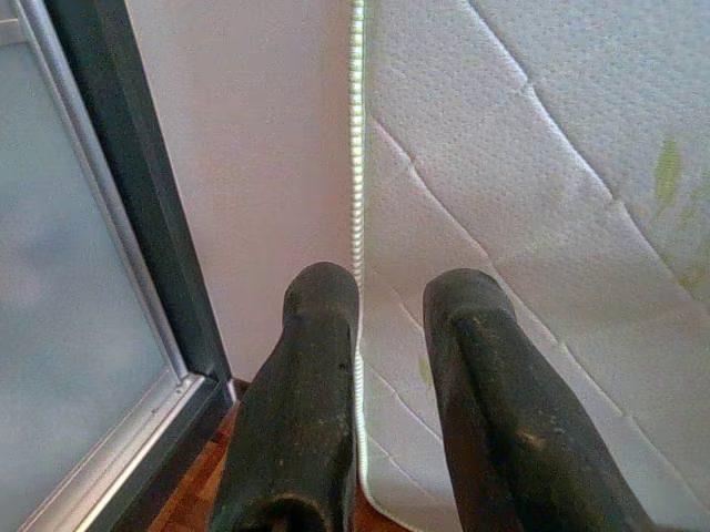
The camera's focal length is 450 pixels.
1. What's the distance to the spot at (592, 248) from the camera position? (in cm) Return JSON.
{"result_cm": 33.4}
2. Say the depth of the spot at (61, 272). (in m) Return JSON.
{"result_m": 0.629}
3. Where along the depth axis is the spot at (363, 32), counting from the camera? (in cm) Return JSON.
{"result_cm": 29.9}
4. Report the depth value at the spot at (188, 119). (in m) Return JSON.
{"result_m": 0.563}
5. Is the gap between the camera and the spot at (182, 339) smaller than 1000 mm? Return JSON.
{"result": true}
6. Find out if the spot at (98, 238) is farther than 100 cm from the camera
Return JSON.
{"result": false}
